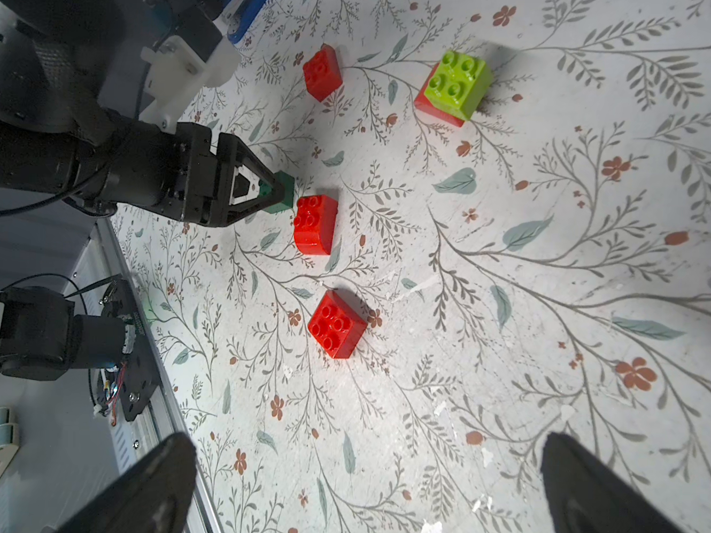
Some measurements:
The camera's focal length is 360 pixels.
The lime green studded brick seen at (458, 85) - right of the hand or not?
yes
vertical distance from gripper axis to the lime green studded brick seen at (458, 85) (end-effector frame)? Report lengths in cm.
7 centimetres up
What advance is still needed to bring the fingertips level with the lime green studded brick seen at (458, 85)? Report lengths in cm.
19 centimetres
